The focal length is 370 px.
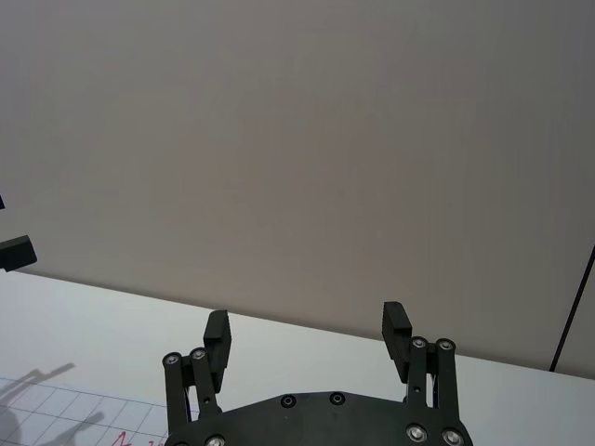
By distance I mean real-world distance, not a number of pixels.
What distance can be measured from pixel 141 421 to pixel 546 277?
410 millimetres

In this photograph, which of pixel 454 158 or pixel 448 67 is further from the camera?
pixel 454 158

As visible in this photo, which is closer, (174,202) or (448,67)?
(448,67)

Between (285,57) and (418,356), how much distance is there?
11.59 inches

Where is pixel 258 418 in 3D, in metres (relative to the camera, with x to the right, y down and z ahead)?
(-0.010, 0.051, 0.095)

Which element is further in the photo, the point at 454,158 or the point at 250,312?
the point at 250,312

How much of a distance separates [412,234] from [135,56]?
34.3 centimetres

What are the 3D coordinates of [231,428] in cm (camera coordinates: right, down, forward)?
(-1.6, 5.3, 9.3)

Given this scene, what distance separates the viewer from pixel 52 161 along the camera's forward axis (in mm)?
459

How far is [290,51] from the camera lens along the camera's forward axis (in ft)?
1.11

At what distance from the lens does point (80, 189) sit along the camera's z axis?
1.534ft

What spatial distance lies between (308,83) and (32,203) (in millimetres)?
416

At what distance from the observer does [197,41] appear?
1.164ft

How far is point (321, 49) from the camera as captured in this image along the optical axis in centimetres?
32.9

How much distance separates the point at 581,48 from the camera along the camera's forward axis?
281mm

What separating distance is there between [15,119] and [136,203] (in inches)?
7.05

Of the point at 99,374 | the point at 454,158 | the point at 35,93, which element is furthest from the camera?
the point at 35,93

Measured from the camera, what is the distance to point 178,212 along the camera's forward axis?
445 mm

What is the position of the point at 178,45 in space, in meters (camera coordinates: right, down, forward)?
(-0.117, -0.177, 0.361)

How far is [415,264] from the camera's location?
0.39 meters

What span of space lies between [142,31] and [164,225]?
0.22m

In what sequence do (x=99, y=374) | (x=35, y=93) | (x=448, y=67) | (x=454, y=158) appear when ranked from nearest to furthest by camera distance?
(x=448, y=67) → (x=454, y=158) → (x=99, y=374) → (x=35, y=93)

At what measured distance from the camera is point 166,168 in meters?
0.42
